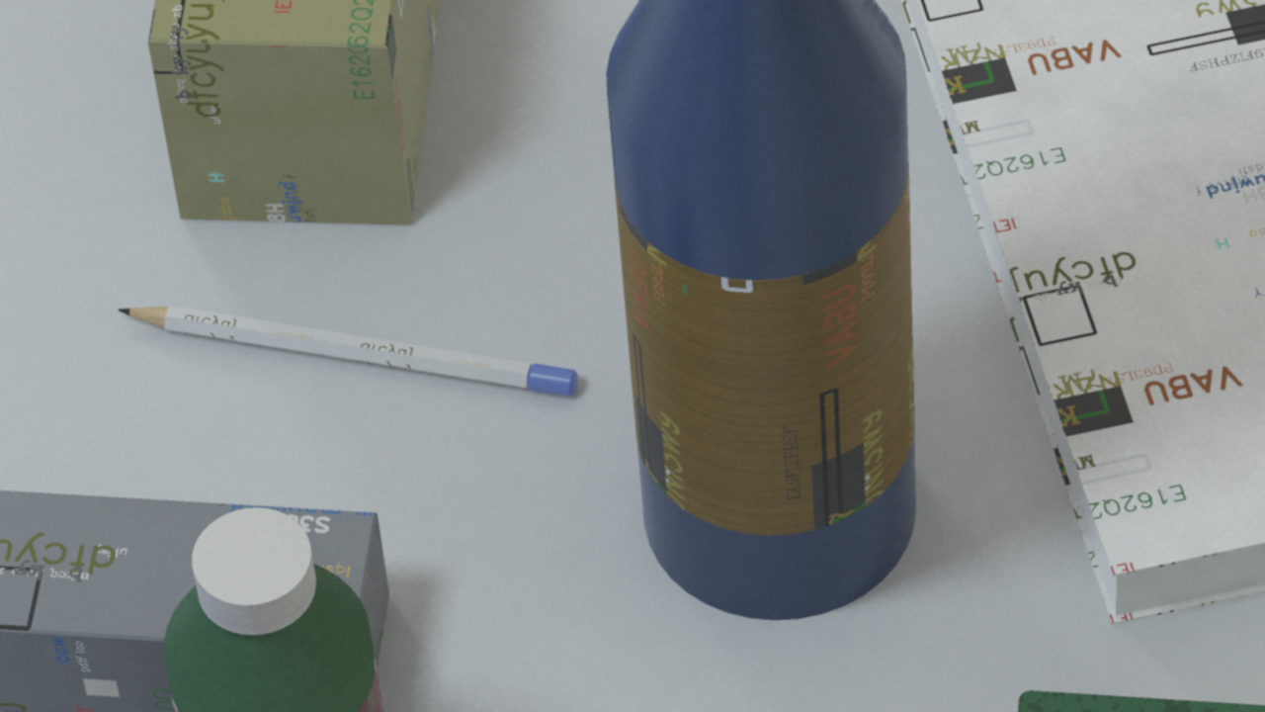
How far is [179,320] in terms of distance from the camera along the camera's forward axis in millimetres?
1617

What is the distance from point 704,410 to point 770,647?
0.304 feet

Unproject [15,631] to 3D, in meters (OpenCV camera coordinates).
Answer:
(-0.165, 0.074, 1.514)

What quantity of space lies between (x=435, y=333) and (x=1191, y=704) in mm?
259

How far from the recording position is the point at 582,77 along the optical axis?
1.67 meters

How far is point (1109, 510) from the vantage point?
60.57 inches

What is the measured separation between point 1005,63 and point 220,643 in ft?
1.11

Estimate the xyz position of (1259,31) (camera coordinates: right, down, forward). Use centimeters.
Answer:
(18.2, -9.4, 164.0)

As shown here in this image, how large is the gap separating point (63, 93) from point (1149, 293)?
334 mm

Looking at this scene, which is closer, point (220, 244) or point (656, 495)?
point (656, 495)

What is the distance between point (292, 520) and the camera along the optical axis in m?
1.43

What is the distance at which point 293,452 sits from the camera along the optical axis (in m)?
1.59

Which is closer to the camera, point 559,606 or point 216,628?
point 216,628

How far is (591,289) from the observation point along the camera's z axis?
162.5cm

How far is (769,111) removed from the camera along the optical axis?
139.3 cm

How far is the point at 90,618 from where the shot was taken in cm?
151.4

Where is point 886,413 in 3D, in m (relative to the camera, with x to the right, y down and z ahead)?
(0.068, 0.015, 1.502)

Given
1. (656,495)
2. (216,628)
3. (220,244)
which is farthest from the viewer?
(220,244)

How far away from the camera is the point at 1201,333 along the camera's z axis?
1.57 meters

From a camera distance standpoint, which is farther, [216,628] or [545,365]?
[545,365]

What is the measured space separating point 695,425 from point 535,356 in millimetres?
130

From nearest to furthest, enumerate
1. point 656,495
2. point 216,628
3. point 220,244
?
1. point 216,628
2. point 656,495
3. point 220,244

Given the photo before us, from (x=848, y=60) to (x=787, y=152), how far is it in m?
0.03
